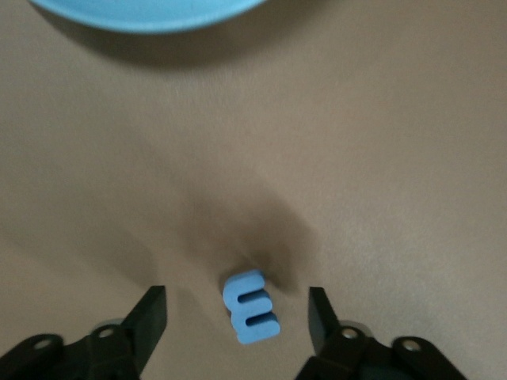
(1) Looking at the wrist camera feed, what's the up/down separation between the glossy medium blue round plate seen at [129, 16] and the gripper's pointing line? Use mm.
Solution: up by 141
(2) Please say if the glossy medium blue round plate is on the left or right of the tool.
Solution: left
